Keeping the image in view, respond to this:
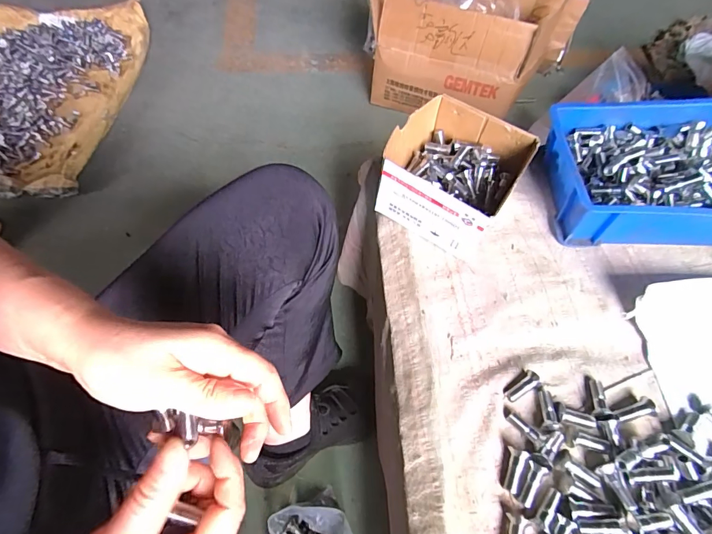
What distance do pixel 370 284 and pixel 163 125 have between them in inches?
29.77

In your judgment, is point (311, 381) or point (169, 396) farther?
point (311, 381)

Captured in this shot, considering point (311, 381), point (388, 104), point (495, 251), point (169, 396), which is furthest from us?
point (388, 104)

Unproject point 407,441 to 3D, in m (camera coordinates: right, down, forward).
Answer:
(0.047, 0.161, 0.367)

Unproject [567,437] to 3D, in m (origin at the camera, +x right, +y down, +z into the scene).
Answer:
(0.192, 0.156, 0.361)

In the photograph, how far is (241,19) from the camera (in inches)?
52.58

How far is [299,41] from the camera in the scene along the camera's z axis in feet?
4.168

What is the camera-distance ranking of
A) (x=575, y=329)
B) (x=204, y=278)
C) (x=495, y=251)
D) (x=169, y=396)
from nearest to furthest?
(x=169, y=396) < (x=204, y=278) < (x=575, y=329) < (x=495, y=251)

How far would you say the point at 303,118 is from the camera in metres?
1.083

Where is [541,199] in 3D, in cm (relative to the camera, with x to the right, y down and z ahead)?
(24.4, -8.9, 52.2)

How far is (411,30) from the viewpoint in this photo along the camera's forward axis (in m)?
0.918

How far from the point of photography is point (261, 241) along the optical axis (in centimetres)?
37.8

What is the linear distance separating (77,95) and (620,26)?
1732 mm

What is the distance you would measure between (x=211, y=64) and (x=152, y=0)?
434 mm

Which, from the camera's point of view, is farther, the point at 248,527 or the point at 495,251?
the point at 248,527

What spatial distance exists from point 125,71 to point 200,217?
3.295 feet

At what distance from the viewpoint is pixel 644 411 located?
0.370 m

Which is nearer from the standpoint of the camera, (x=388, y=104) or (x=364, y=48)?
(x=388, y=104)

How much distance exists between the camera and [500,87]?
94.6 cm

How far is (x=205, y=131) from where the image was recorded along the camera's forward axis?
1.017 m

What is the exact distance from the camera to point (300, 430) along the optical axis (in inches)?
20.83

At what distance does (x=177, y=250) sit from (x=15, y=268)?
14.5 centimetres

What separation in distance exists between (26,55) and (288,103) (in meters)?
0.764
